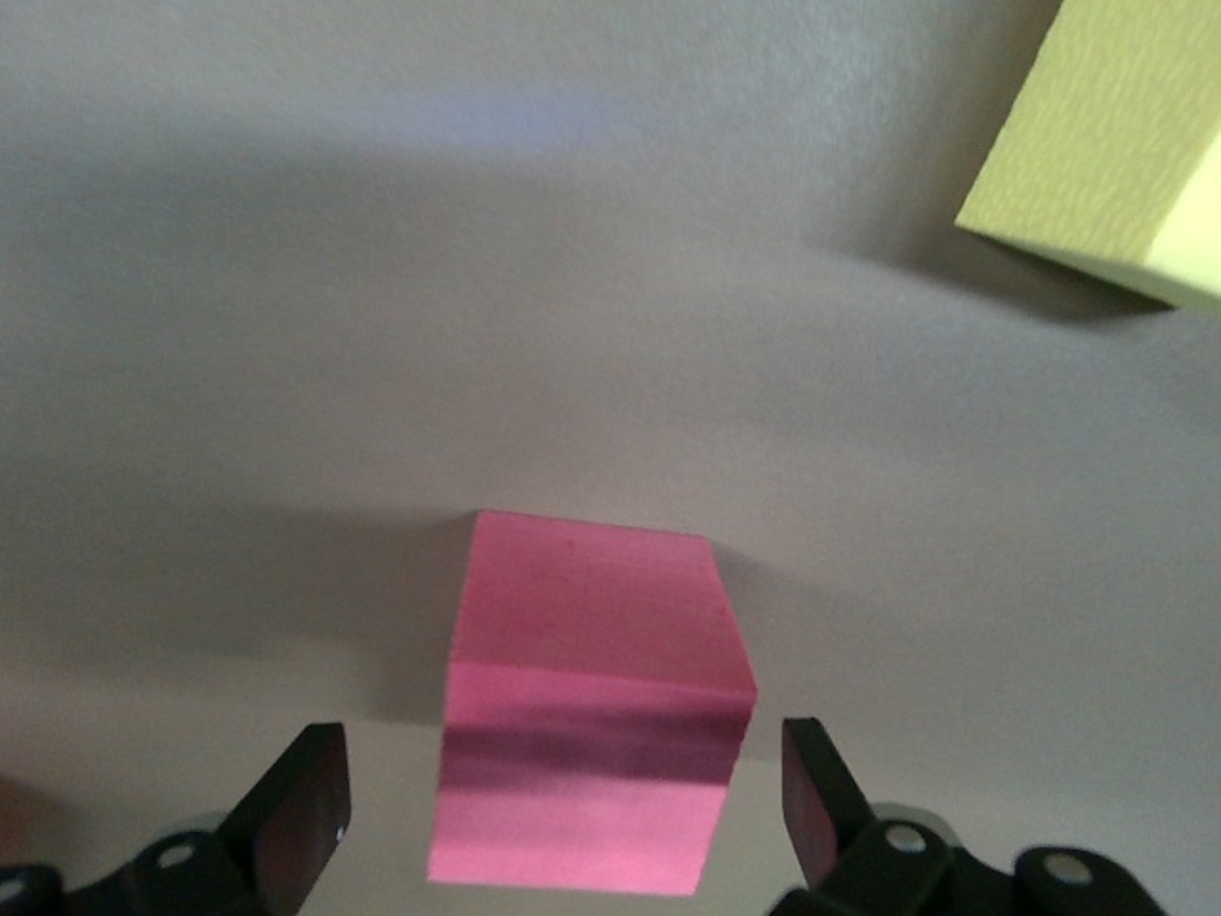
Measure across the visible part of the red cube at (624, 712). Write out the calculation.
Physical size ≈ 5.8 cm
Edge pixels: (445, 695), (748, 725)
Apparent size = sqrt((748 - 445)^2 + (725 - 695)^2) = 304 px
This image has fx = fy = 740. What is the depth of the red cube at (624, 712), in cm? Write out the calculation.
Depth = focal length * physical size / apparent size = 740 * 5.8 / 304 = 14.1 cm
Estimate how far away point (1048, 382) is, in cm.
18.2
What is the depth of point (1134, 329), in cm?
17.8
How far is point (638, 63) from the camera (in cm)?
15.0
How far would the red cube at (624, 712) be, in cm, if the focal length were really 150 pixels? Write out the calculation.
Depth = focal length * physical size / apparent size = 150 * 5.8 / 304 = 2.9 cm
